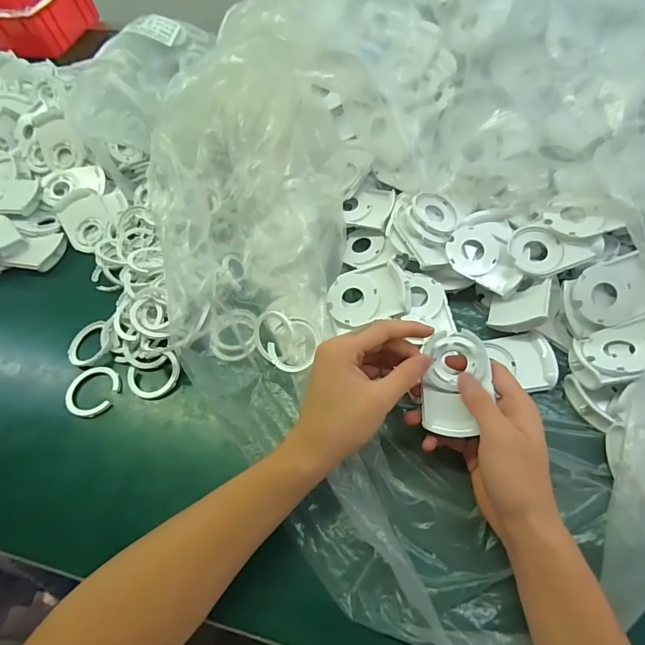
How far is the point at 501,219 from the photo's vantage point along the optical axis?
0.426 m

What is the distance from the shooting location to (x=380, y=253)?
0.455 m

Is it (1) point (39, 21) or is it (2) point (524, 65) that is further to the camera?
(1) point (39, 21)

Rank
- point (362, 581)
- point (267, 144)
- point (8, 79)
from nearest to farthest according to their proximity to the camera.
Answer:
point (362, 581) → point (267, 144) → point (8, 79)

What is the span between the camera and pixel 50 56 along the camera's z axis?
2.779 ft

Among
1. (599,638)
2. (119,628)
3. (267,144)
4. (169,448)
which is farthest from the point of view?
(267,144)

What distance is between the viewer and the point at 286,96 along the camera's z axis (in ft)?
1.468

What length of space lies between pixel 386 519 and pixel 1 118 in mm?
762

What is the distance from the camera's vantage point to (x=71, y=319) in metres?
0.497

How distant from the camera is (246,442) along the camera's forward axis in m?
0.369

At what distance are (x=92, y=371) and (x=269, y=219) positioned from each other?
0.244 meters

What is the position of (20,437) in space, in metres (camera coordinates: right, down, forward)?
(-0.288, 0.108, 0.416)

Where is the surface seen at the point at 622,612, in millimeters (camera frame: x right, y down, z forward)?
(205, 197, 276)

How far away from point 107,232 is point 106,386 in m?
0.218

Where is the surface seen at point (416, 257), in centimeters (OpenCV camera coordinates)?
(9.9, -6.8, 42.2)

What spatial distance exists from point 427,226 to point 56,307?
44.4 centimetres

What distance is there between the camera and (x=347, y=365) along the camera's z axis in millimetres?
305

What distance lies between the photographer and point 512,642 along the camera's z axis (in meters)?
0.282

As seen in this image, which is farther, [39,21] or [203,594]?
[39,21]

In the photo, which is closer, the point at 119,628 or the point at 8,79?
the point at 119,628

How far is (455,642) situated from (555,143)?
470 millimetres

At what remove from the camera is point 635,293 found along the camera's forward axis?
1.205ft

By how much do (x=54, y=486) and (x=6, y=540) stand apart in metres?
0.051
